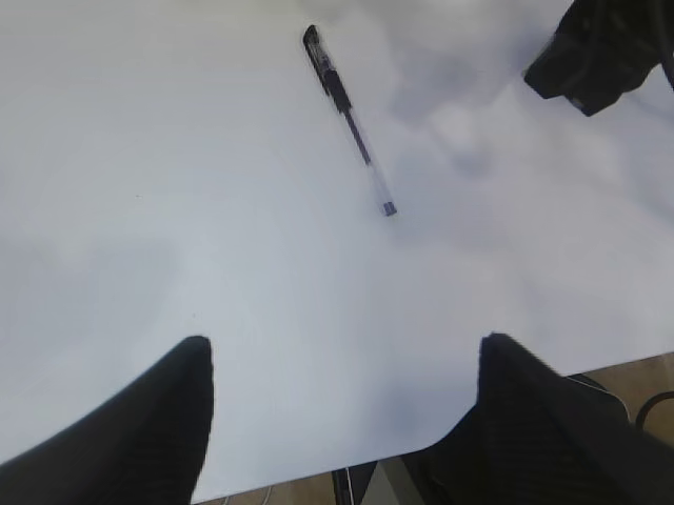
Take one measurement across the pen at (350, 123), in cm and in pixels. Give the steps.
True size ~ 14.9 cm
Edge pixels: (306, 31), (394, 214)
Apparent size = sqrt((394 - 306)**2 + (214 - 31)**2) = 203 px
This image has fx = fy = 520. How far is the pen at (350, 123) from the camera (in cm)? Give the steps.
Distance = focal length * true size / apparent size = 520 * 14.9 / 203 = 38.2 cm
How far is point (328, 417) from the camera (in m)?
0.34
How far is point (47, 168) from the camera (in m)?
0.36
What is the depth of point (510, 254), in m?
0.36
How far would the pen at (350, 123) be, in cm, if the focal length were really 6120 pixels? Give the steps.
Distance = focal length * true size / apparent size = 6120 * 14.9 / 203 = 449.2 cm
